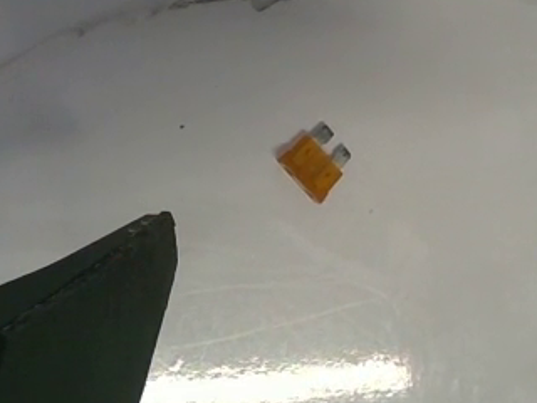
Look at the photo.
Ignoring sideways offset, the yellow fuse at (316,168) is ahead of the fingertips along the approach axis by 43 mm.
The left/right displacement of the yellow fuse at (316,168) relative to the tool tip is 7 mm left.
